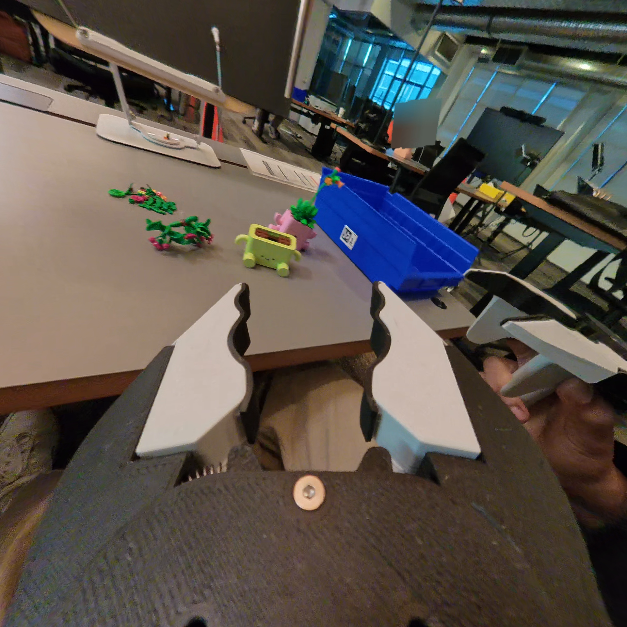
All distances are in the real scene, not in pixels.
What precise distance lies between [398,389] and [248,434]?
0.04 meters

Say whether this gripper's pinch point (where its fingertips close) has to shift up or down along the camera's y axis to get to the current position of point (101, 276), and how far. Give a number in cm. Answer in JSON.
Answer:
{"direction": "up", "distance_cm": 2.2}

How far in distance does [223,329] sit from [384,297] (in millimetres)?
71

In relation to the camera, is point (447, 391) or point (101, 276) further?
point (101, 276)

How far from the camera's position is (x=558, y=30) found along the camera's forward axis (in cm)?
388.1

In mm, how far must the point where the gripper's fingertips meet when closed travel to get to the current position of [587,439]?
223

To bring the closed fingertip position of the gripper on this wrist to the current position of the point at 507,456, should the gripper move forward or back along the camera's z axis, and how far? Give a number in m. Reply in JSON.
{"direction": "back", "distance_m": 0.093}

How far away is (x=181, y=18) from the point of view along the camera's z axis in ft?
1.43

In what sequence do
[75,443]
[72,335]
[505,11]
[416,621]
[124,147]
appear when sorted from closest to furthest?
1. [416,621]
2. [72,335]
3. [124,147]
4. [75,443]
5. [505,11]

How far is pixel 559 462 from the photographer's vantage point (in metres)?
0.21

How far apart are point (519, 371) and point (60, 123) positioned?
2.470ft

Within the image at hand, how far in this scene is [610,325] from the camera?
1.26 metres

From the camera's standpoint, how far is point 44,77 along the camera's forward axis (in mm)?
2537

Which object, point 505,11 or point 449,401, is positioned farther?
point 505,11

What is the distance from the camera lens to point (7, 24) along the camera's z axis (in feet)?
8.04

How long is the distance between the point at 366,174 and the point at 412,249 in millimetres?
2761

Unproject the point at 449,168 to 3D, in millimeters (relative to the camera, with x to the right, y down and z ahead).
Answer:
(1049, -1114, 2024)

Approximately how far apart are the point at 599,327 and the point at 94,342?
388 millimetres

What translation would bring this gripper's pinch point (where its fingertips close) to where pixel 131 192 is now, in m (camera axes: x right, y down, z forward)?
(-0.270, -0.165, 0.237)

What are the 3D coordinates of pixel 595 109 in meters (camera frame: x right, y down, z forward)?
(5.138, -3.722, 4.793)

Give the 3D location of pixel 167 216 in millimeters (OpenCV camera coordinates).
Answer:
(-211, -141, 381)

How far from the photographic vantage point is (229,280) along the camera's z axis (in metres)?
0.33

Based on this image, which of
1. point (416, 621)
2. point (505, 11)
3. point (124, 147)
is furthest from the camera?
point (505, 11)

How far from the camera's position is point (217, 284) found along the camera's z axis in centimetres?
31.5

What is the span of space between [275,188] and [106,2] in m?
0.37

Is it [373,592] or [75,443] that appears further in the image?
[75,443]

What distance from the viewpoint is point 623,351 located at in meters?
0.18
